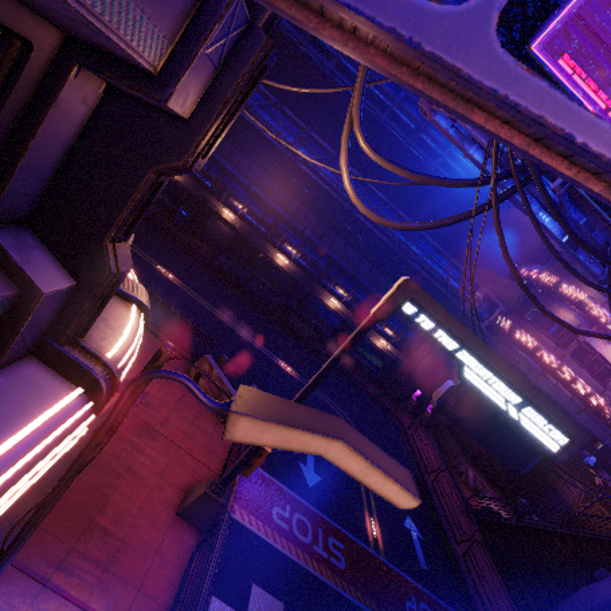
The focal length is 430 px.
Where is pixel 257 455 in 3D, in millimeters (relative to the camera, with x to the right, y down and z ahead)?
(-1086, 3393, 9326)

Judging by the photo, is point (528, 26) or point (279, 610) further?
point (279, 610)

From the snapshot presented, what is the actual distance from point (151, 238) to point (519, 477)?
110ft

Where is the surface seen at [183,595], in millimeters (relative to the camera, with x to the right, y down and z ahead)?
(-2363, 5619, 7790)

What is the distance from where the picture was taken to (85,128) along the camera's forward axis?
10.3 feet

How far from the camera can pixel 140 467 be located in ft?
31.9

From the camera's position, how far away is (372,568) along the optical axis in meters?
13.1

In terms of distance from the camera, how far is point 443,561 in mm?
16957

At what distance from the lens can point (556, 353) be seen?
3292 cm

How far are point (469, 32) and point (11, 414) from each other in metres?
3.38

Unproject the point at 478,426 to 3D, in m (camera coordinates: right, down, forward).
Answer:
(3.65, 2.58, 8.96)

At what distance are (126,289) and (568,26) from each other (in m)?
8.57

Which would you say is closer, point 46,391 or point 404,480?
point 404,480

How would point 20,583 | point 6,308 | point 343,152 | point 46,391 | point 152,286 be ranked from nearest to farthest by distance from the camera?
point 6,308 → point 46,391 → point 20,583 → point 343,152 → point 152,286

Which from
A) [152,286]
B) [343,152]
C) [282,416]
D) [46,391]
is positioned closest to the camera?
[282,416]

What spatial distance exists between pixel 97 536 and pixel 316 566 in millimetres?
6386

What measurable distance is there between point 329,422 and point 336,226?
30727mm

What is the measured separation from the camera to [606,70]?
8.09 m

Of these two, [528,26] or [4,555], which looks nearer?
[4,555]

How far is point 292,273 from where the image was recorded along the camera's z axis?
106ft

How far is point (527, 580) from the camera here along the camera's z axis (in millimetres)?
19659

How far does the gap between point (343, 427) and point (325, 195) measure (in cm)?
3167

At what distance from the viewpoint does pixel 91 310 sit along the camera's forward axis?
3504 millimetres
